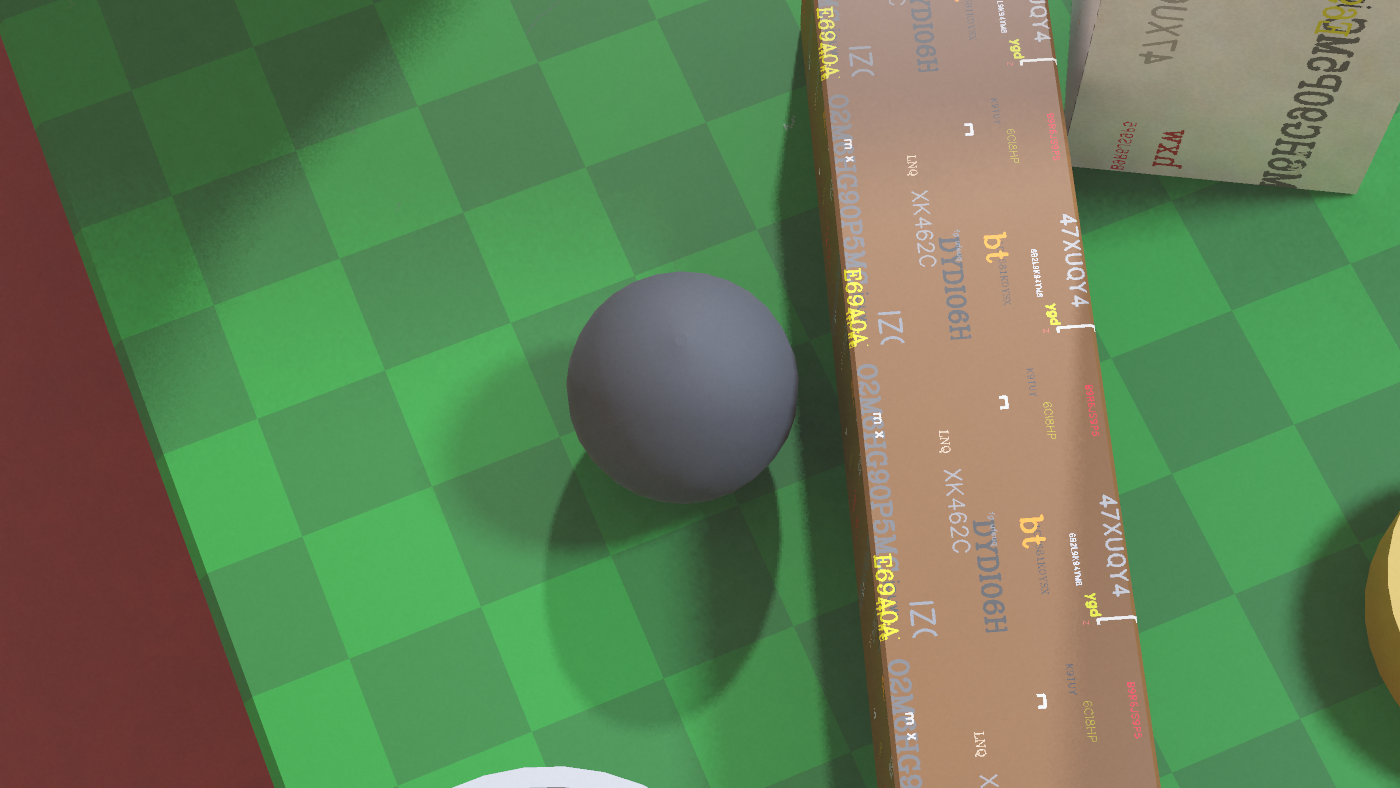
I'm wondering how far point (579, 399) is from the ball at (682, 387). about 22 millimetres
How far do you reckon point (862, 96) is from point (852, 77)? about 4 millimetres
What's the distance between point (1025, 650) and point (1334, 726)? about 72 millimetres
